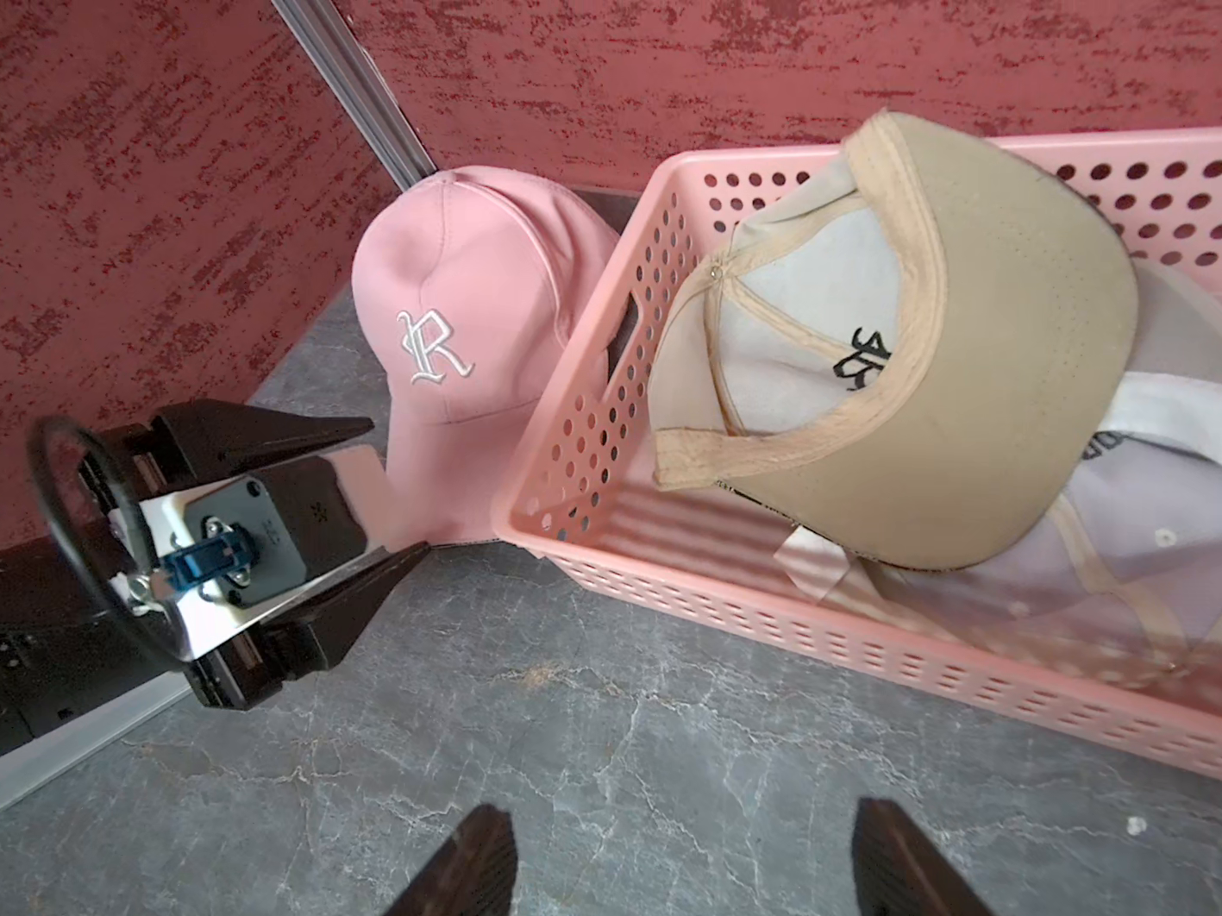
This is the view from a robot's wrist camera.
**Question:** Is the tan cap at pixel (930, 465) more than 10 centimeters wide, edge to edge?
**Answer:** yep

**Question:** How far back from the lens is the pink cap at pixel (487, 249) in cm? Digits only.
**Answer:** 35.1

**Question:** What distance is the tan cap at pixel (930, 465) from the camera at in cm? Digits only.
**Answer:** 27.5

